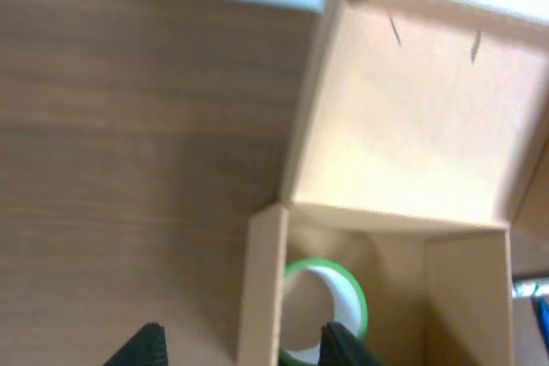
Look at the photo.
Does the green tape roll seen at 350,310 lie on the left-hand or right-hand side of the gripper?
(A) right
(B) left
A
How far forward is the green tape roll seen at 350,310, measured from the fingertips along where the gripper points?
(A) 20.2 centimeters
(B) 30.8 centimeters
A
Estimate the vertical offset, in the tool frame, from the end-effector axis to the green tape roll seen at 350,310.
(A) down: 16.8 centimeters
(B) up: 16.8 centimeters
A
